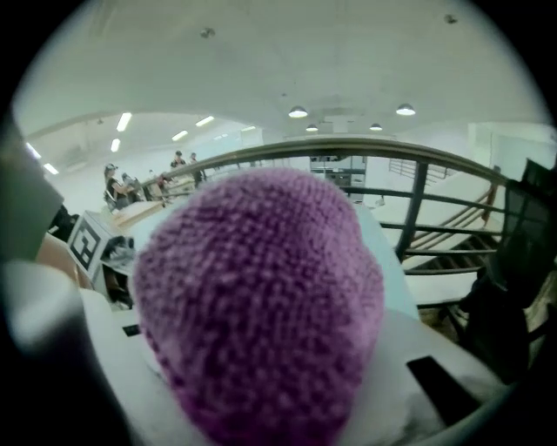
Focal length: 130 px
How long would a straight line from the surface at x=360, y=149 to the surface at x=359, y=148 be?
0.006 meters.
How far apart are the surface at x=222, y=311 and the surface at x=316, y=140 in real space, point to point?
0.649 meters.
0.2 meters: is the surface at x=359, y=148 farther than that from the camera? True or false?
True.
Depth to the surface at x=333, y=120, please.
4.605 meters.
